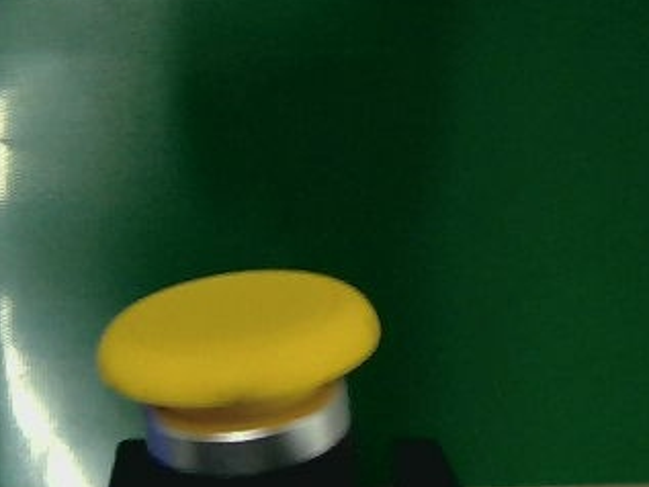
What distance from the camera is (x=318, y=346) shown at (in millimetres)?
135

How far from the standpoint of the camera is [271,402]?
0.429ft

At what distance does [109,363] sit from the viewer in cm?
13.9

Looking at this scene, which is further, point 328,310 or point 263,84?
point 263,84

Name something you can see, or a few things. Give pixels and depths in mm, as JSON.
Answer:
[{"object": "yellow cap", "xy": [238, 346], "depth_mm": 132}]

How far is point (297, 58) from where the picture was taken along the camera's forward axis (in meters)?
0.26

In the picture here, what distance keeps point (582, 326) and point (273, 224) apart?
0.308ft

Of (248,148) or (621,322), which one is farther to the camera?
(621,322)

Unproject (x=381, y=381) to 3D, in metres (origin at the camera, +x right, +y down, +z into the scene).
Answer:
(0.016, 0.040, 0.282)

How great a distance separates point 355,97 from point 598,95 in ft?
0.22

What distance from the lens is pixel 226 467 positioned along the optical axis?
0.13 meters

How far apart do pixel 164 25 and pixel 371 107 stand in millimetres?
61

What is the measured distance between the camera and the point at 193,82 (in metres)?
0.25

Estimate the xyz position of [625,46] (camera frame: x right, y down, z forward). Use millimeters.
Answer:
(82, -54, 267)

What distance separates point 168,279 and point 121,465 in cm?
12.2

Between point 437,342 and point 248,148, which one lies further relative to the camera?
point 437,342

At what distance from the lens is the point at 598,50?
0.27 meters

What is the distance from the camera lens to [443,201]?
27.2cm
